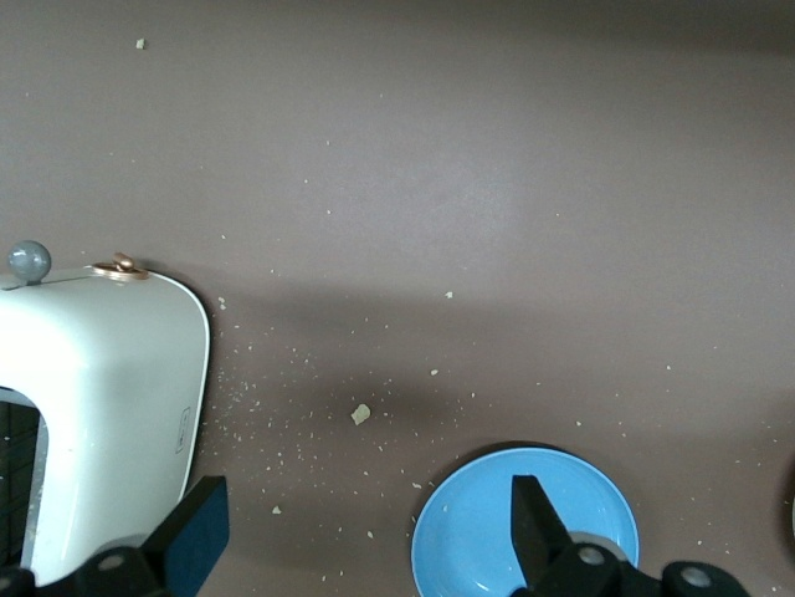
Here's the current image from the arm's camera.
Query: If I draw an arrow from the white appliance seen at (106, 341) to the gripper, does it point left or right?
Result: Right
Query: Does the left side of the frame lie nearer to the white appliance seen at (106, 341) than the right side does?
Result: Yes
